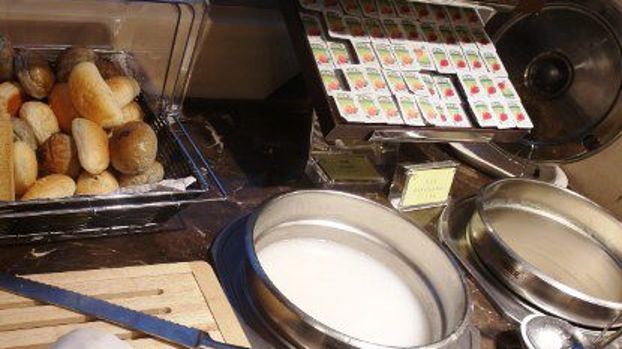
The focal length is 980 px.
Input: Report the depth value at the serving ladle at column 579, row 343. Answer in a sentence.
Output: Along the camera's viewing axis, the serving ladle at column 579, row 343 is 1071 millimetres out.
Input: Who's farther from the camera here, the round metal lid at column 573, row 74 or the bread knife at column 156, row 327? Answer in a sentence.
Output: Of the round metal lid at column 573, row 74 and the bread knife at column 156, row 327, the more remote from the camera is the round metal lid.
